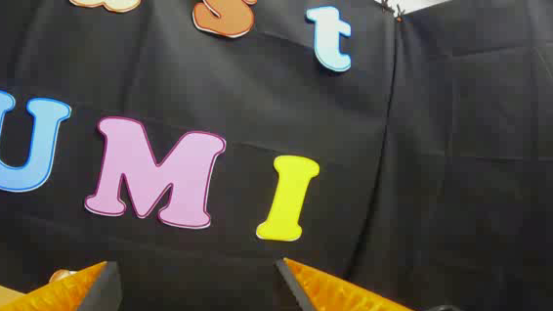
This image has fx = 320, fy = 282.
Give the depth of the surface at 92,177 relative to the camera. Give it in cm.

73.9

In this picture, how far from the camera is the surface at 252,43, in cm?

94.7

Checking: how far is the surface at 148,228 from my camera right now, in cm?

79.4

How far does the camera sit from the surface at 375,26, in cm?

119.1

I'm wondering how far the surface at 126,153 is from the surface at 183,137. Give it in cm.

16.4

